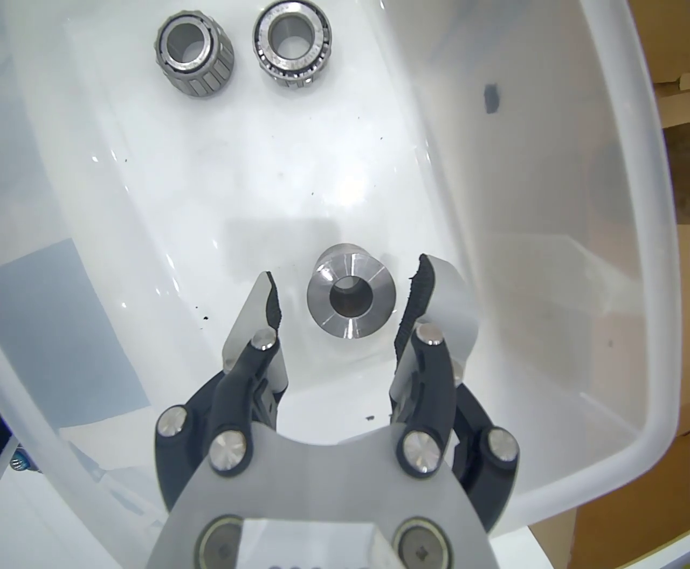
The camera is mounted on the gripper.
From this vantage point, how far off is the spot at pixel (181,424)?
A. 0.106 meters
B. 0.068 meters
B
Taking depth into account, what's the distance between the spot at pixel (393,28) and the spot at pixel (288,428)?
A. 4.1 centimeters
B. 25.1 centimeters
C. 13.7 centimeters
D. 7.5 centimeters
B
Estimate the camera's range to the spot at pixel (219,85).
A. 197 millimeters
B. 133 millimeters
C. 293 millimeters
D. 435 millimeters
B
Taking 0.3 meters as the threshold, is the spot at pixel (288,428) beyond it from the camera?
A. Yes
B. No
B
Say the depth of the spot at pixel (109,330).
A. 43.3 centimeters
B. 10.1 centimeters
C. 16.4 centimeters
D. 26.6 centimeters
C
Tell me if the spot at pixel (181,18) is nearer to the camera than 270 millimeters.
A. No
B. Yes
B
